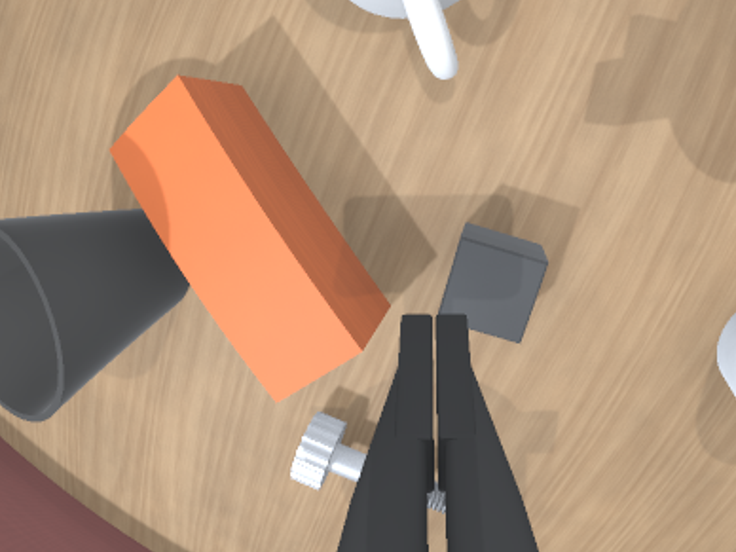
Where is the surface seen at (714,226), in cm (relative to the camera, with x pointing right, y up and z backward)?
(15.7, 2.2, -19.2)

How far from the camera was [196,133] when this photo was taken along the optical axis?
0.183 metres

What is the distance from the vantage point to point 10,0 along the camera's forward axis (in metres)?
0.255

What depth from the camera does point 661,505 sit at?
0.769ft

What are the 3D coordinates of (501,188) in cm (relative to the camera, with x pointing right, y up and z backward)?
(5.8, 3.8, -21.3)

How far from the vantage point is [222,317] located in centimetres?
20.1

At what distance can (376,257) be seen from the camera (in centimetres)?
23.5

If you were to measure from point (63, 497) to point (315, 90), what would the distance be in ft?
1.260

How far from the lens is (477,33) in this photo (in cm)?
19.8

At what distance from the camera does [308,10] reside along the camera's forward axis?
21.3cm

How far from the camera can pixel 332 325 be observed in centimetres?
18.9
